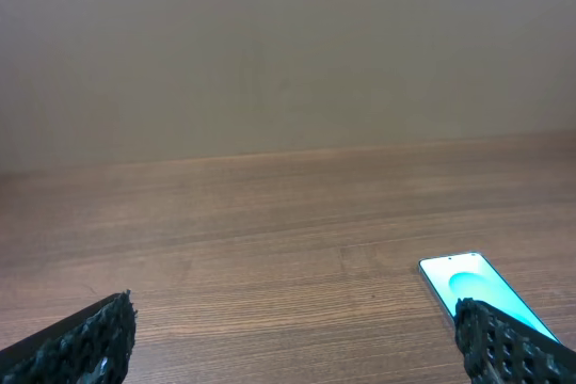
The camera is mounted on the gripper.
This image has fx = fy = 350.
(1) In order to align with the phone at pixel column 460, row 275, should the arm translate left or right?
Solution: Right.
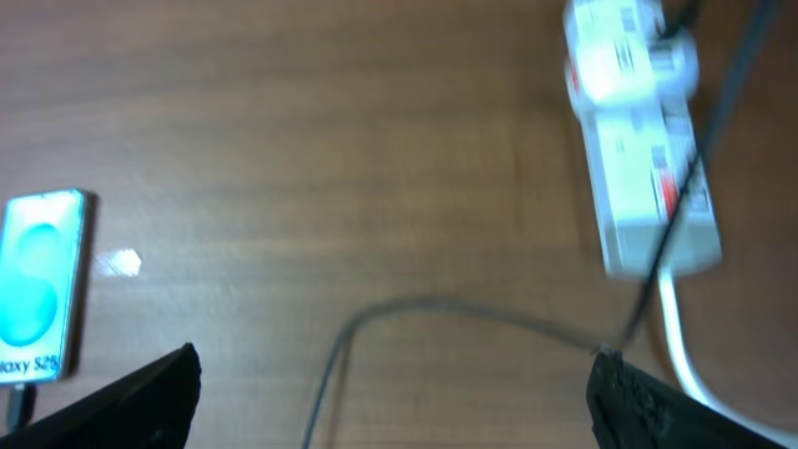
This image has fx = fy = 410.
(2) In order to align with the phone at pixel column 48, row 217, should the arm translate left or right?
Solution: Left.
